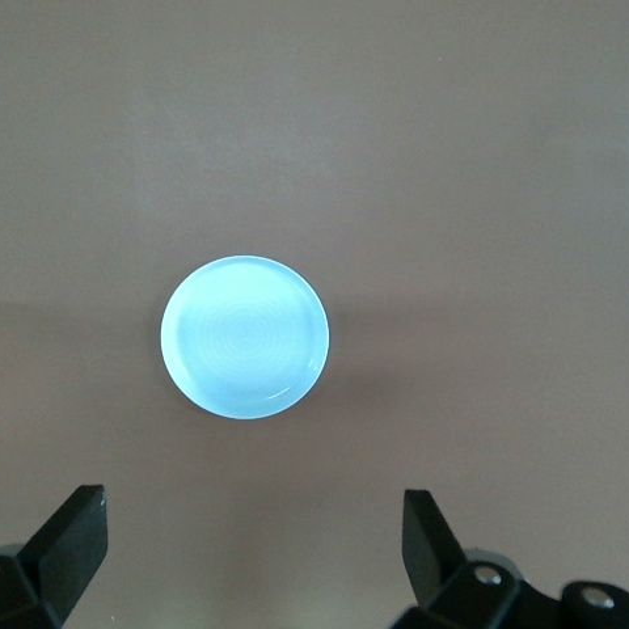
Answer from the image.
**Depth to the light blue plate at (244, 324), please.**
Approx. 57.2 centimeters

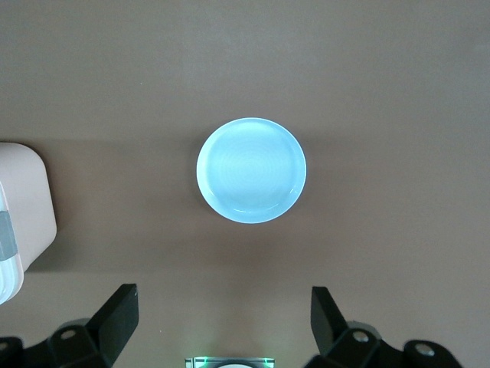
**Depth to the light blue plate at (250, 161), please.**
Approx. 50.9 centimeters

